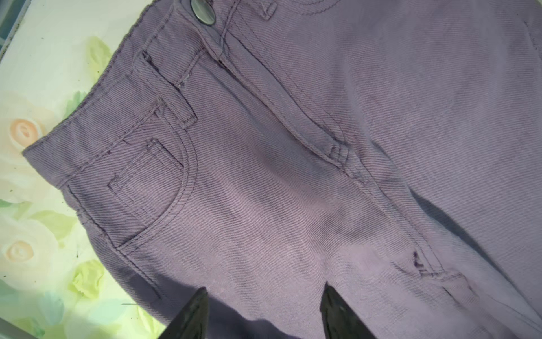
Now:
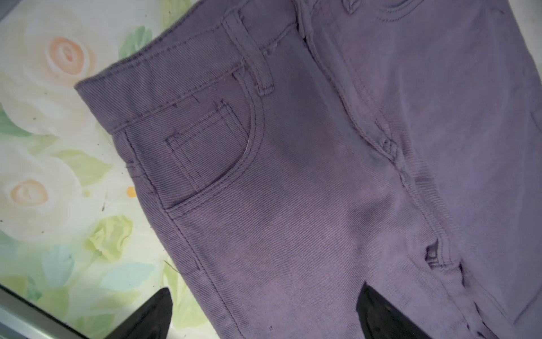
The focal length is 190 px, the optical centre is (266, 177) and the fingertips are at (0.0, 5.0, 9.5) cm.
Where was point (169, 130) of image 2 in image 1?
[109, 175]
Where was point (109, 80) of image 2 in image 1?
[47, 143]
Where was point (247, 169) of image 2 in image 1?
[188, 200]
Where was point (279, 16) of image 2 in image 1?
[184, 47]
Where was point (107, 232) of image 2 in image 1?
[84, 275]
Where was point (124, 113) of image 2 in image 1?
[63, 169]
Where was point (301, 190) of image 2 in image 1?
[250, 211]
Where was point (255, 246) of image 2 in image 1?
[211, 271]
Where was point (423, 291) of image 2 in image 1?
[420, 301]
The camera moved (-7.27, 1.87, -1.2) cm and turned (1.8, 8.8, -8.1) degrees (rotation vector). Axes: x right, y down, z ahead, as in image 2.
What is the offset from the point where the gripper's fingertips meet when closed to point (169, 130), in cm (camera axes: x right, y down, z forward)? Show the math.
Match in image 1: (109, 175)
Lens distortion: small
Corrected for the turn = (109, 175) rotated by (-1.8, -8.8, 8.1) degrees = (55, 153)
Disparity in x = 55 - 169 = -114 px
Pixels from centre = 55 - 266 = -211 px
Depth = (focal length * move right - pixels from centre * move ahead) / disparity = (190 * (-7.27) - (-211) * (-1.2)) / (-114) = (-1381.3 - 253.2) / (-114) = -1634.5 / (-114) = 14.3 cm
Right of the camera = (x - centre x) * depth / focal length = (169 - 266) * 14.3 / 190 = -7.3 cm
Down from the camera = (y - centre y) * depth / focal length = (130 - 177) * 14.3 / 190 = -3.5 cm
Offset = (right, down, depth) - fingertips = (-7.3, -3.5, 14.3) - (0.0, 5.0, 9.5) = (-7.3, -8.5, 4.8) cm
Between the fingers? no
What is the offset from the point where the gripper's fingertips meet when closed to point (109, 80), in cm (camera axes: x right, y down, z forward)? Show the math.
Match in image 1: (47, 143)
Lens distortion: small
Corrected for the turn = (47, 143) rotated by (-1.8, -8.8, 8.1) degrees = (-25, 103)
Disparity in x = -25 - 109 = -134 px
Pixels from centre = -25 - 266 = -291 px
Depth = (focal length * move right - pixels from centre * move ahead) / disparity = (190 * (-7.27) - (-291) * (-1.2)) / (-134) = (-1381.3 - 349.2) / (-134) = -1730.5 / (-134) = 12.9 cm
Right of the camera ≈ -10.6 cm
Down from the camera ≈ -6.2 cm
Offset = (right, down, depth) - fingertips = (-10.6, -6.2, 12.9) - (0.0, 5.0, 9.5) = (-10.6, -11.2, 3.4) cm
Between the fingers? no
